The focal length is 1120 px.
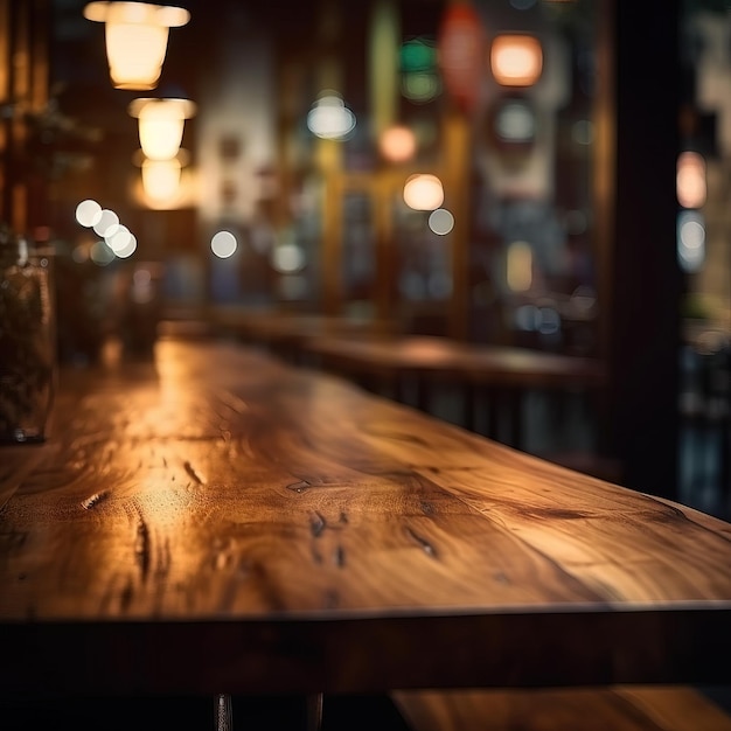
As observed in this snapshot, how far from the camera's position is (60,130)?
3.17m

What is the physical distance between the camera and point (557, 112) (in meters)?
14.9

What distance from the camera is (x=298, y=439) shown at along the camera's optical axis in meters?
1.81

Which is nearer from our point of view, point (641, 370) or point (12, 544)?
point (12, 544)

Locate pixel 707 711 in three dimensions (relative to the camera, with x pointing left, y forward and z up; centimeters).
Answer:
(-49, 161, -49)

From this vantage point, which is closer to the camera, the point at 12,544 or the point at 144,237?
the point at 12,544

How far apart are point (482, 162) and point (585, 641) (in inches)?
638

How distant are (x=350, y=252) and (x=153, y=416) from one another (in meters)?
15.9

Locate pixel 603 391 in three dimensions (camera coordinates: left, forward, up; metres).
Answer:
(-0.94, 4.45, -0.10)

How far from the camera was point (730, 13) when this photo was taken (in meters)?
11.7

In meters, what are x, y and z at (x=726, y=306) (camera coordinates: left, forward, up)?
(-4.45, 13.85, 0.73)

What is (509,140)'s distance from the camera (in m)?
16.1

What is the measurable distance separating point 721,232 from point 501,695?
13.8 m

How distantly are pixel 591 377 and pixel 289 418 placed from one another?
2389 millimetres

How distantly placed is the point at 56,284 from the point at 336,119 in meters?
6.76

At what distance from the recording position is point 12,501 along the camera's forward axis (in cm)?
125

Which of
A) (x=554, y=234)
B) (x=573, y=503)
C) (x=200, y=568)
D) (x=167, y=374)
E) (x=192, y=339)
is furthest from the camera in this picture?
(x=554, y=234)

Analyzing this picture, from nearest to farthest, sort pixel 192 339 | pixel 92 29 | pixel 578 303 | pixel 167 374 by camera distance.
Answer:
1. pixel 167 374
2. pixel 192 339
3. pixel 92 29
4. pixel 578 303

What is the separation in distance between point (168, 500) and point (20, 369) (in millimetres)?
633

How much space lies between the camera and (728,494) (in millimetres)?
6434

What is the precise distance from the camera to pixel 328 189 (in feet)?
37.5

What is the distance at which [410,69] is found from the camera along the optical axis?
40.0ft

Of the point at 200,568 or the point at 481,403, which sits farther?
the point at 481,403
